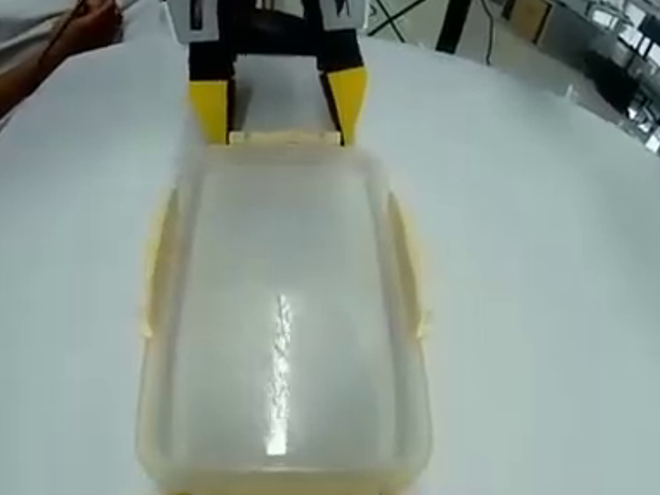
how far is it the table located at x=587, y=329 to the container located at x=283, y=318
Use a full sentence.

The table located at x=587, y=329 and the container located at x=283, y=318 sit about 0.172 metres from each other.

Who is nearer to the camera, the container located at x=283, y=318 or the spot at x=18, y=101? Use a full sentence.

Between the container located at x=283, y=318 and the spot at x=18, y=101, the one that comes first in depth is the container located at x=283, y=318.

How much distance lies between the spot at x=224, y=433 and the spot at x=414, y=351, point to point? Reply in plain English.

Straight-line distance, the spot at x=224, y=433 to the spot at x=414, y=351: 0.079 metres.

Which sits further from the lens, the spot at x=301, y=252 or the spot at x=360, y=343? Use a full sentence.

Between the spot at x=301, y=252 and the spot at x=360, y=343, the one that lies farther from the camera is the spot at x=301, y=252.

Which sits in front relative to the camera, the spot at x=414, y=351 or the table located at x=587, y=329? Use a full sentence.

For the spot at x=414, y=351 versus the table located at x=587, y=329, closer to the camera is the spot at x=414, y=351.

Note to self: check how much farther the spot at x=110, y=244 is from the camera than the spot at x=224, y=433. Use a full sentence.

Behind the spot at x=224, y=433, at a greater camera distance, sits the spot at x=110, y=244, by 0.053 metres.

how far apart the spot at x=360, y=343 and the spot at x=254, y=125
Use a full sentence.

The 3D distance between the spot at x=360, y=343 and the spot at x=254, y=125 comes to 0.157 metres.

